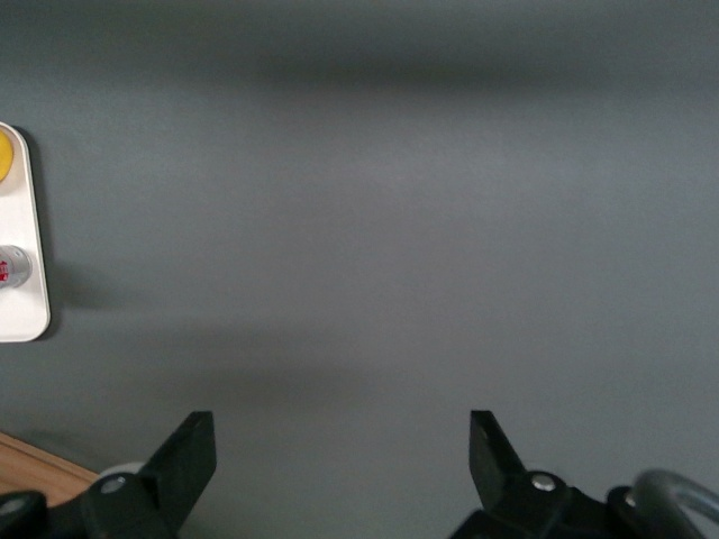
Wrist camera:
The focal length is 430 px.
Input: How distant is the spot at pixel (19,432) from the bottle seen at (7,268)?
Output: 220 millimeters.
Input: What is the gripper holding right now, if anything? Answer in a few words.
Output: Nothing, it is empty.
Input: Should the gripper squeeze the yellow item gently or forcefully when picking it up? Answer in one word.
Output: Gently
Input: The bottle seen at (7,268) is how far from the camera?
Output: 500 millimeters.
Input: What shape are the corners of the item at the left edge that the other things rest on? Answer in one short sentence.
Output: Its visible corners are rounded.
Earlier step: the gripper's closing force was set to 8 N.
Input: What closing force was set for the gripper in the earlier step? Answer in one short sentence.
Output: The closing force was set to 8 N.
